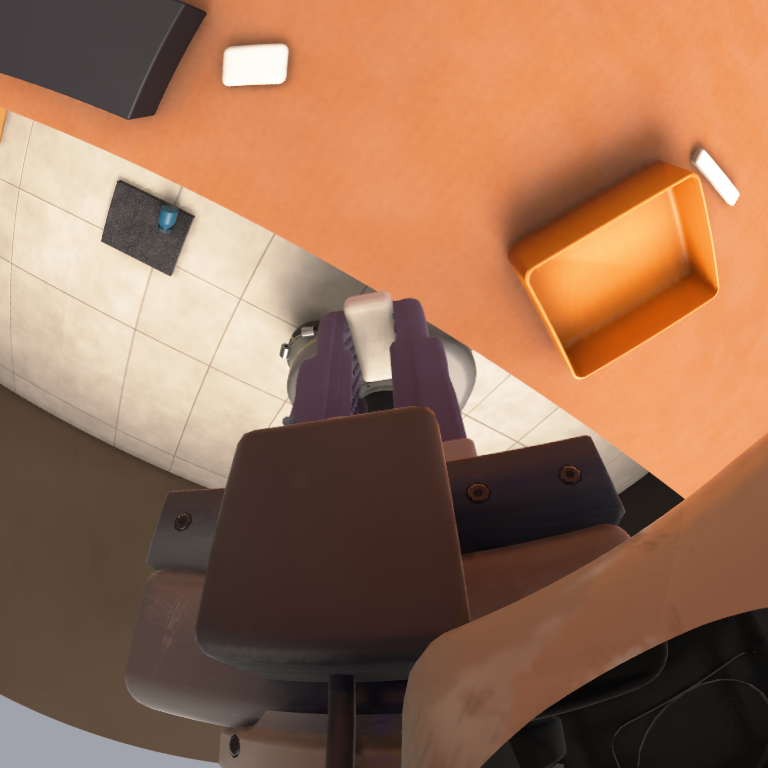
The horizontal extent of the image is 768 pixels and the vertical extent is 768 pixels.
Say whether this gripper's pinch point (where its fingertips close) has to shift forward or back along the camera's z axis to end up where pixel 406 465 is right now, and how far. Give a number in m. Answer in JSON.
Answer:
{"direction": "back", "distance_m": 0.108}

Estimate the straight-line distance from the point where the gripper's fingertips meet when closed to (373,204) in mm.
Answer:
139

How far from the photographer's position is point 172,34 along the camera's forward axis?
137 mm

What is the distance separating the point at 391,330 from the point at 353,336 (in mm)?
15

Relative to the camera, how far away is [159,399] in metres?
1.31

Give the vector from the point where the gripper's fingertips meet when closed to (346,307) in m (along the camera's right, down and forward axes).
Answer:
(-0.010, -0.008, -0.017)

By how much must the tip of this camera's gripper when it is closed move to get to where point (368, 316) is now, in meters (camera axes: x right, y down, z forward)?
(-0.002, -0.004, -0.016)

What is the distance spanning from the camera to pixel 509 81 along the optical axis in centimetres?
19.3

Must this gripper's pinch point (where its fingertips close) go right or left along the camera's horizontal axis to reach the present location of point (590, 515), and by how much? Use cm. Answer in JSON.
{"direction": "right", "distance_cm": 3.9}

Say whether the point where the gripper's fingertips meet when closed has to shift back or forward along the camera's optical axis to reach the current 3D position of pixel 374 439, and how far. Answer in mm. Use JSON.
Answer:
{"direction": "back", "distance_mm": 104}

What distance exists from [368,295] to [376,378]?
0.118 ft

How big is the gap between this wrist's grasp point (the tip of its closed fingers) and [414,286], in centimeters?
14.8

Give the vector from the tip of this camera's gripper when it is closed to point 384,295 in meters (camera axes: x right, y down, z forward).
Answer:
(0.003, -0.012, -0.018)

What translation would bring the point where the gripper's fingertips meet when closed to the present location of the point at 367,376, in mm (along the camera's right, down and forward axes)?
(-3, 17, 3)

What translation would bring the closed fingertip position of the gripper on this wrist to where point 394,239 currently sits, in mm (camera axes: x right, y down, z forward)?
(11, -83, 111)

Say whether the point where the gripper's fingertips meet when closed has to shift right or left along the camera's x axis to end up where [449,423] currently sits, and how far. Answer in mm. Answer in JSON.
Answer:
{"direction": "right", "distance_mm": 19}

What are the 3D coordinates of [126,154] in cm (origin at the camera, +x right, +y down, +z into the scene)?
(-18.5, -16.5, 20.6)

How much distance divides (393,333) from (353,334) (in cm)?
1.5

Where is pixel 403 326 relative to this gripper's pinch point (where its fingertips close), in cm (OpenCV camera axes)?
(1.0, 0.1, -2.5)

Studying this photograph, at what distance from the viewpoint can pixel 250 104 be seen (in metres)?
0.20
